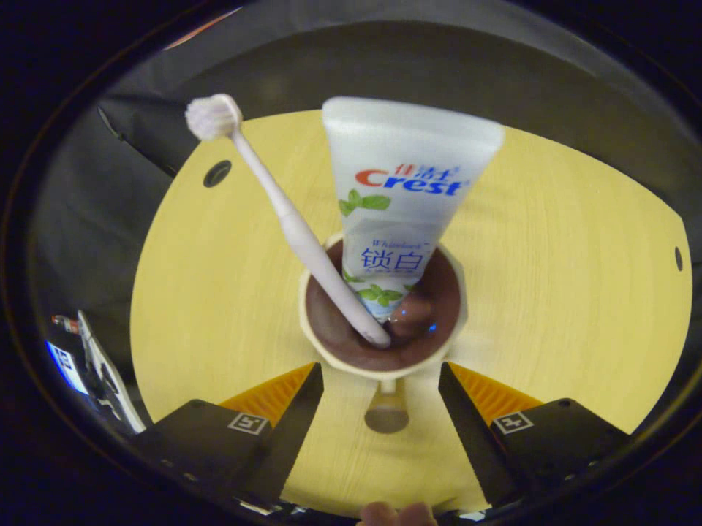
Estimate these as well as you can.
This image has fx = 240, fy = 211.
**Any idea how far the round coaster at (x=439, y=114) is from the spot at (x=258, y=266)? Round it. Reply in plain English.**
I don't see a round coaster.

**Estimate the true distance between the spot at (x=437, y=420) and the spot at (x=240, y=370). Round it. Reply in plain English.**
Estimated: 21 cm.

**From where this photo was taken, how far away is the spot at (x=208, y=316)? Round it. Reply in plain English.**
It's 23 cm away.

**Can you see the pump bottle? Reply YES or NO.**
NO

